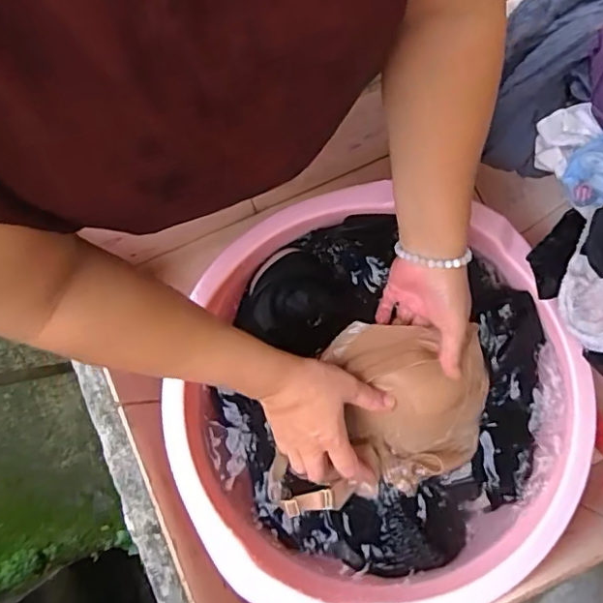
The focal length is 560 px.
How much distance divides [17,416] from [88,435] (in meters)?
0.183

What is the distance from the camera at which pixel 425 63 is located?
1.263ft

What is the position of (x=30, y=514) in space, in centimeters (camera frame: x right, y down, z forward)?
(-62.7, 48.4, 133.6)

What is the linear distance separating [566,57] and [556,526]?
1.391 feet

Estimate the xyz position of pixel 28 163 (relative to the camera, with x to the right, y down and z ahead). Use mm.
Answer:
(-126, -65, 257)

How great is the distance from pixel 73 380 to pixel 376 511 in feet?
3.273

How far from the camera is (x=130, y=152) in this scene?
0.917 feet

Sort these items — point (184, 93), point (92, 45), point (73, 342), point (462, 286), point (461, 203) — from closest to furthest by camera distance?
1. point (92, 45)
2. point (184, 93)
3. point (73, 342)
4. point (461, 203)
5. point (462, 286)

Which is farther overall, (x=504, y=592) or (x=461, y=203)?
(x=504, y=592)

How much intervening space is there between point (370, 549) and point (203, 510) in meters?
0.161

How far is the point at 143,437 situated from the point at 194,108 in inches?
13.72

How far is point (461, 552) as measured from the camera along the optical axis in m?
0.542

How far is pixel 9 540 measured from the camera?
132.5 cm

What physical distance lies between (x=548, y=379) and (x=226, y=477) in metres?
0.328

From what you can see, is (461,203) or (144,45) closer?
(144,45)

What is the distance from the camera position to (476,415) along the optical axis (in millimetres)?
557

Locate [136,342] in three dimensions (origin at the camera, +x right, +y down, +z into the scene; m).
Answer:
(-0.114, 0.026, 0.391)

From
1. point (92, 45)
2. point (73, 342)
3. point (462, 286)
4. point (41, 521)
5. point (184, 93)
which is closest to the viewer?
point (92, 45)

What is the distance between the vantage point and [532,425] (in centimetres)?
55.1

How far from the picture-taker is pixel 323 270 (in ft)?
1.882

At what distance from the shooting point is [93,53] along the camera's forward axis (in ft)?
0.751

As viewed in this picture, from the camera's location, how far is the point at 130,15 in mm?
226

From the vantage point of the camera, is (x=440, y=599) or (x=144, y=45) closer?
(x=144, y=45)
